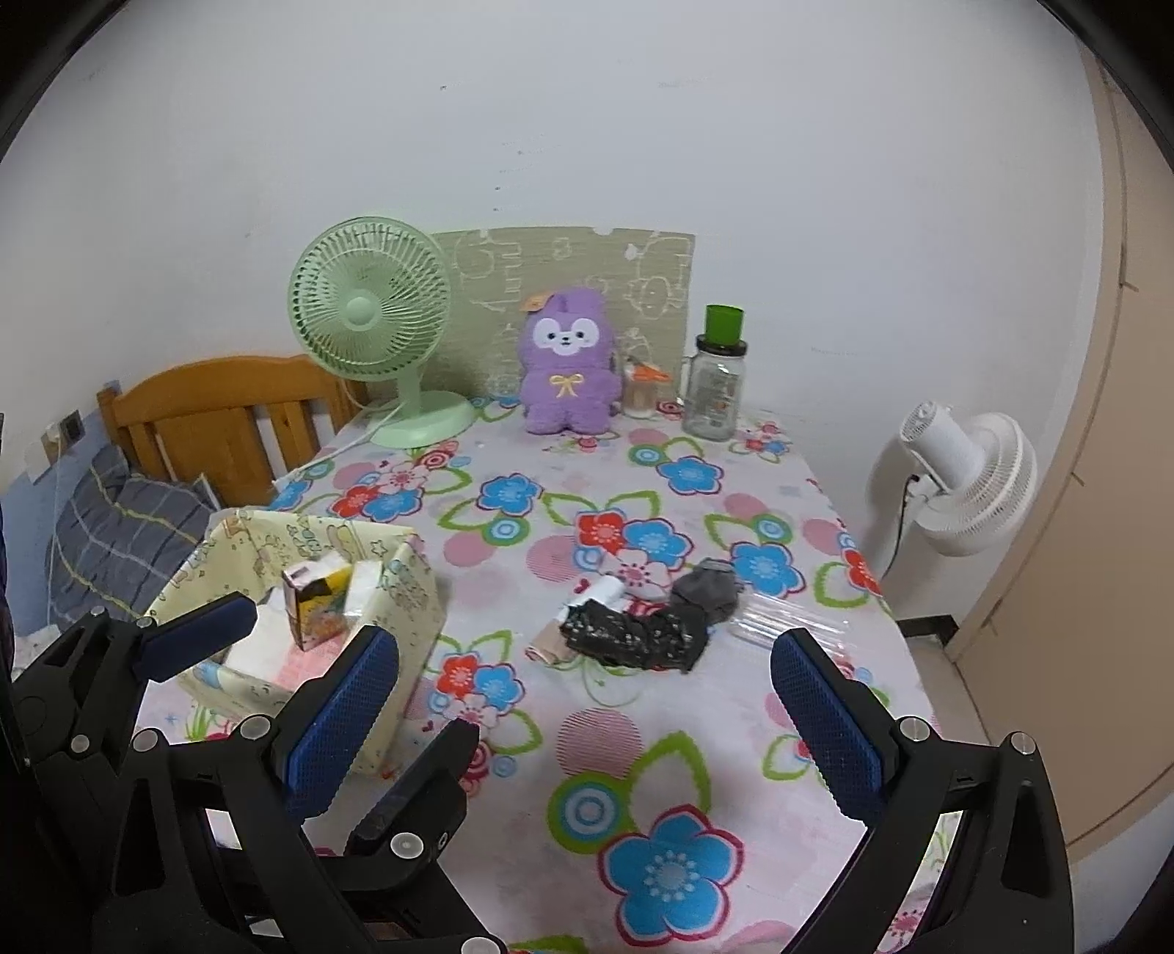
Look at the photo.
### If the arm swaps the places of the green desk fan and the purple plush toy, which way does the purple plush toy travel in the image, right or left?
left

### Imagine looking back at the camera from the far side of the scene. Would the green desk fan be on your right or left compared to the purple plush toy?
right

